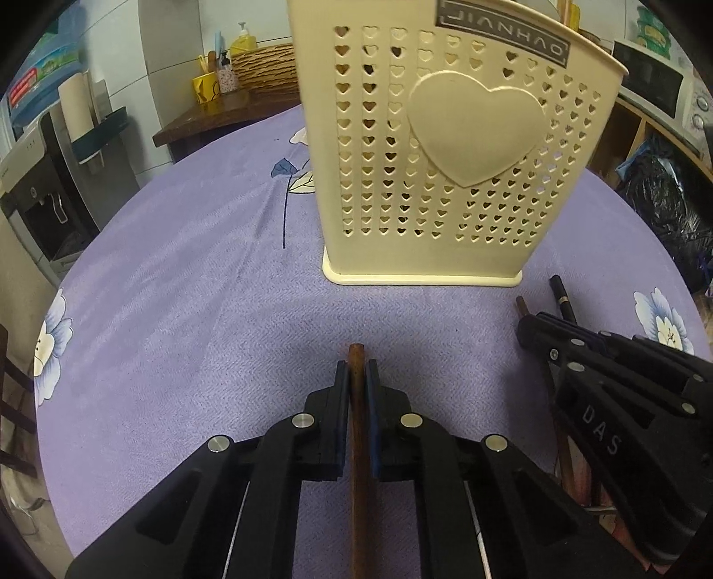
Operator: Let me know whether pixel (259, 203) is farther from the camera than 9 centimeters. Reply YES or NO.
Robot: YES
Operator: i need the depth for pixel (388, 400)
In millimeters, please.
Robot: 91 millimeters
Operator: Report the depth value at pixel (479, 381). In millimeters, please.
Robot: 126 millimeters
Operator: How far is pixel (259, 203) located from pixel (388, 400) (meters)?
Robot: 0.187 meters
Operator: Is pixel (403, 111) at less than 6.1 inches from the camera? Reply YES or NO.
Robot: YES
